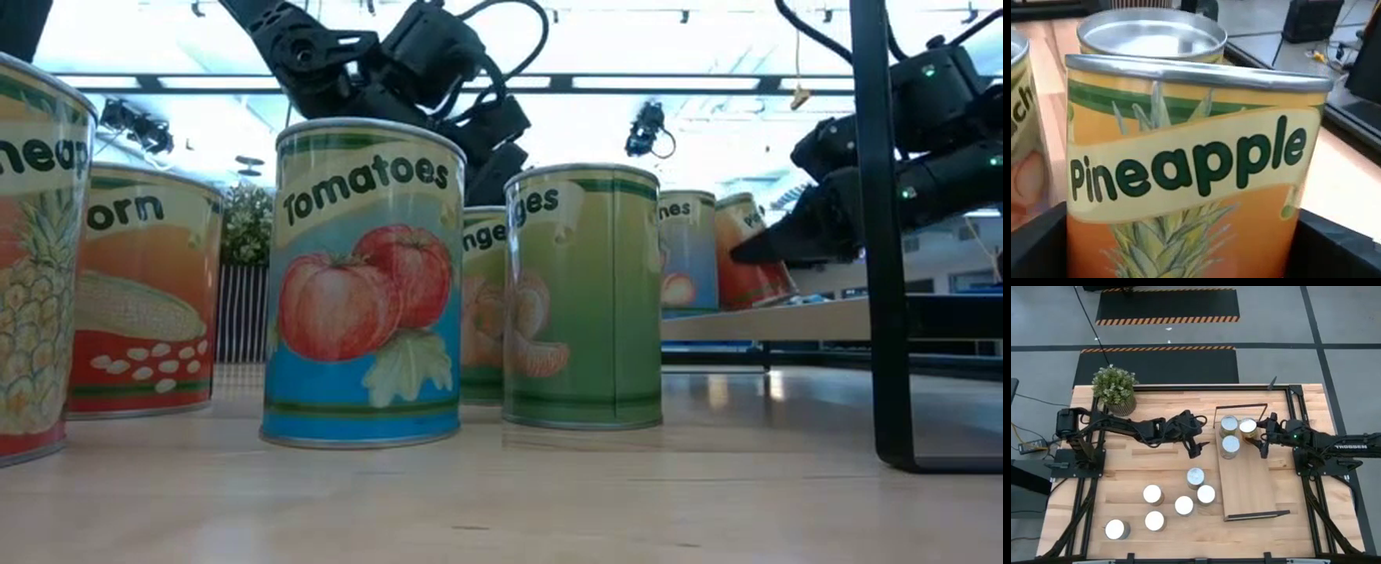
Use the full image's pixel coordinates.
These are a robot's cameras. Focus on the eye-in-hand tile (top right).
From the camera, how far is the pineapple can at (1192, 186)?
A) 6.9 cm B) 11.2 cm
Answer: A) 6.9 cm
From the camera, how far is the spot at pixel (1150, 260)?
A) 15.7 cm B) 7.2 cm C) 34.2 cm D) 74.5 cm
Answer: B) 7.2 cm
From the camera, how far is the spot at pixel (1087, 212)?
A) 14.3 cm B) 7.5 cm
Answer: B) 7.5 cm
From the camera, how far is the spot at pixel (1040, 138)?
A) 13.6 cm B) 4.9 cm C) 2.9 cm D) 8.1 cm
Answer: A) 13.6 cm
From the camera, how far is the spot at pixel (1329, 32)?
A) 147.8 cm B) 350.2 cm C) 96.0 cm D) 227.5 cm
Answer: B) 350.2 cm
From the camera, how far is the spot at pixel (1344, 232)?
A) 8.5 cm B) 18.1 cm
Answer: A) 8.5 cm
